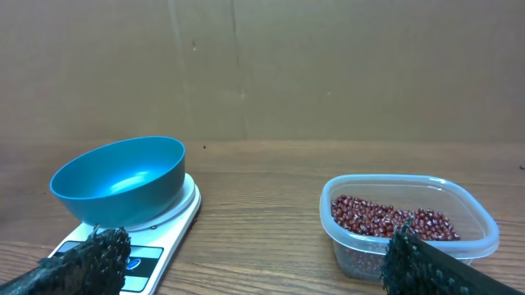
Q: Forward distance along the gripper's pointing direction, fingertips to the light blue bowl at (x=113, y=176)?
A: 11.2 inches
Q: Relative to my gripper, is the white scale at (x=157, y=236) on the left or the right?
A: left
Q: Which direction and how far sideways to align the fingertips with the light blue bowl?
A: left by 9.2 inches
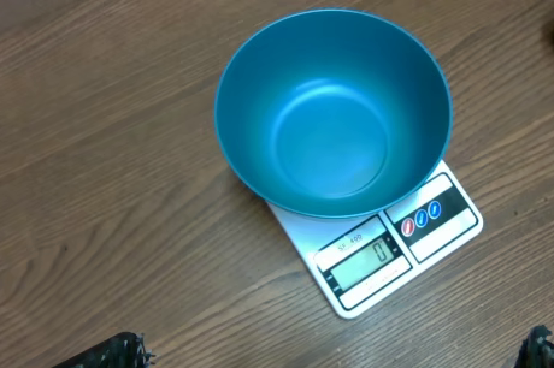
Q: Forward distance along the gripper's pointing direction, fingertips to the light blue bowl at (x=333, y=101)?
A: 11.3 inches
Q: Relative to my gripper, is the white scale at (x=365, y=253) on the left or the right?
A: right
